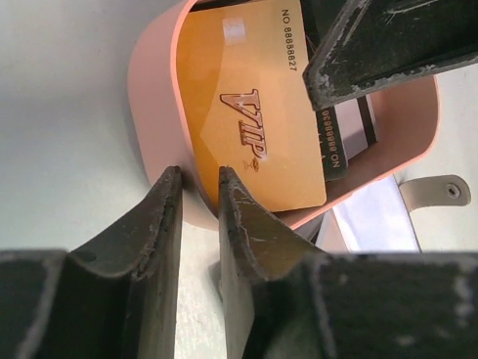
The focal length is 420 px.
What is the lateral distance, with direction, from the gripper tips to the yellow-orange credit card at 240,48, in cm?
Estimate: 1.6 cm to the right.

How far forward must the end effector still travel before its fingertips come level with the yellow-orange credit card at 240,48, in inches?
Looks like 1.9 in.

